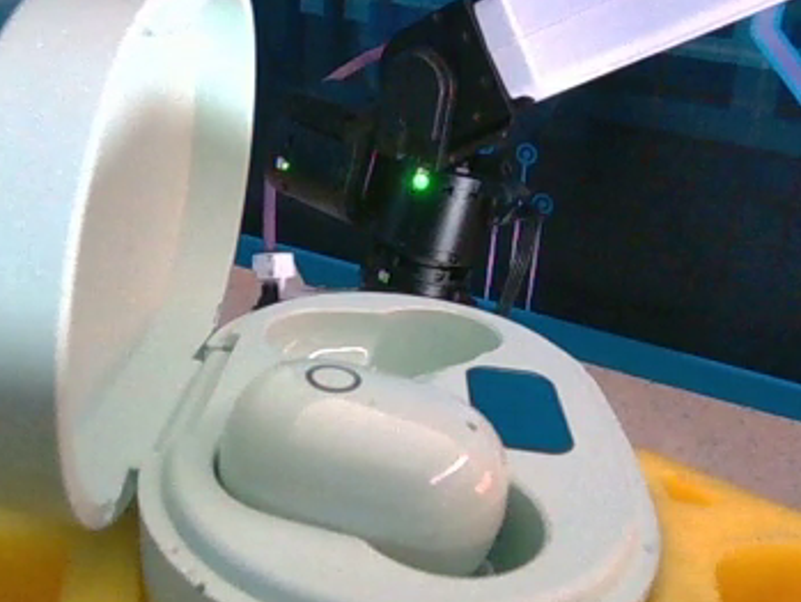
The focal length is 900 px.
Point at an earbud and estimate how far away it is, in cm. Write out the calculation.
Location: (370, 453)
Opposite edges: (234, 407), (504, 506)
Size in the image = √((504 − 234)² + (506 − 407)²) = 288 px
Actual size ≈ 2.3 cm
Depth = focal length × actual size / size in the image = 900 × 2.3 / 288 = 7.2 cm
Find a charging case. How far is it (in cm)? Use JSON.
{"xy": [40, 348], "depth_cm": 5.9}
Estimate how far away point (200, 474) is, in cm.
7.2
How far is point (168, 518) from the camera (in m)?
0.069
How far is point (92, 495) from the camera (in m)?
0.069
